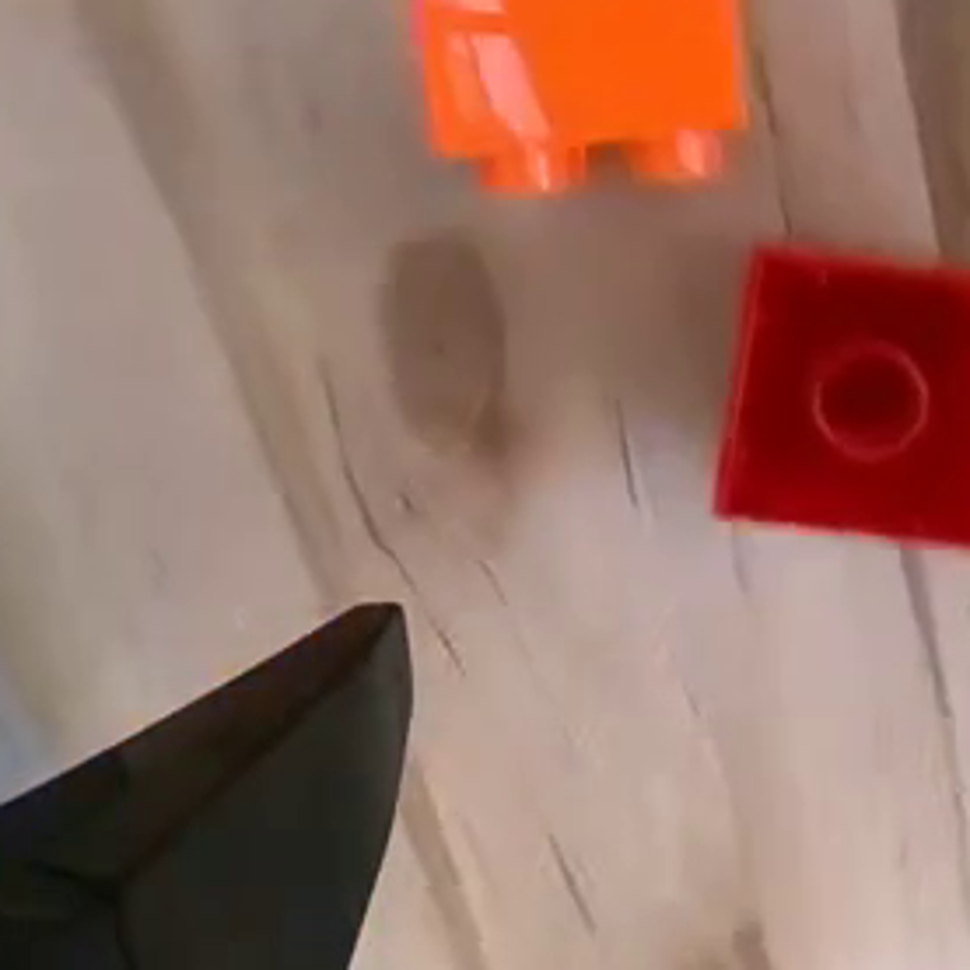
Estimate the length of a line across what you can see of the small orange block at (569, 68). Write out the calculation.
True size: about 3.1 cm
Opposite edges: (423, 88), (736, 46)
Apparent size = sqrt((736 - 423)^2 + (88 - 46)^2) = 316 px
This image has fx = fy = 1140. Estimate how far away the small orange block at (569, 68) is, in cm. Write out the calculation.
Depth = focal length * true size / apparent size = 1140 * 3.1 / 316 = 11.2 cm
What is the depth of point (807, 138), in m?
0.14
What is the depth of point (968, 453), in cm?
12.9
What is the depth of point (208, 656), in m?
0.17
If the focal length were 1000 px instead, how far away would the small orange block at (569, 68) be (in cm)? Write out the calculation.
Depth = focal length * true size / apparent size = 1000 * 3.1 / 316 = 9.8 cm
